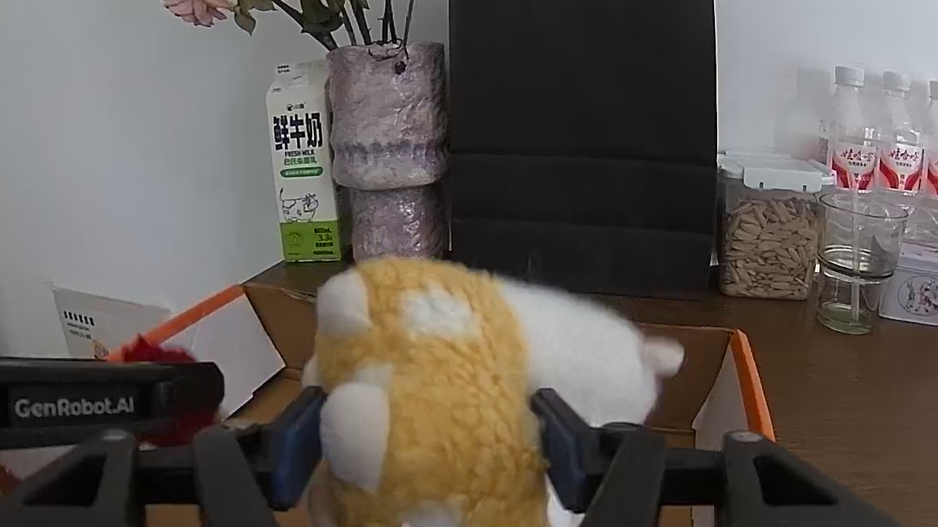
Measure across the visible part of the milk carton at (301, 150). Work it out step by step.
True size ≈ 23.0 cm
Opposite edges: (294, 64), (311, 259)
Size in pixels = √((311 − 294)² + (259 − 64)²) = 196 px
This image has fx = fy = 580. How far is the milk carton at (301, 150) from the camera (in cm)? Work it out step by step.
Distance = focal length × true size ÷ size in pixels = 580 × 23.0 ÷ 196 = 68.1 cm
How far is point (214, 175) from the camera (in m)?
0.816
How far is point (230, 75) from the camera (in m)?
0.751
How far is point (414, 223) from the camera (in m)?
0.611
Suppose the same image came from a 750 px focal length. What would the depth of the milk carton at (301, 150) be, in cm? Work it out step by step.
Distance = focal length × true size ÷ size in pixels = 750 × 23.0 ÷ 196 = 88.0 cm
